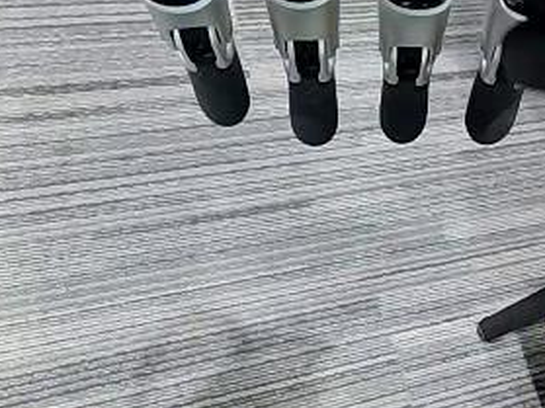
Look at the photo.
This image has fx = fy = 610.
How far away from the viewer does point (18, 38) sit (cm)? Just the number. 65.8
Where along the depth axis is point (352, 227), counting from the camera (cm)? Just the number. 61.1
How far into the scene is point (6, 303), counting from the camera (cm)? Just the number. 56.1
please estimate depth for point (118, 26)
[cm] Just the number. 67.5
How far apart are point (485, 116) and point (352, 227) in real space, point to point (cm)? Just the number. 41.8
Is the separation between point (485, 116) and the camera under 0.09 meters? no
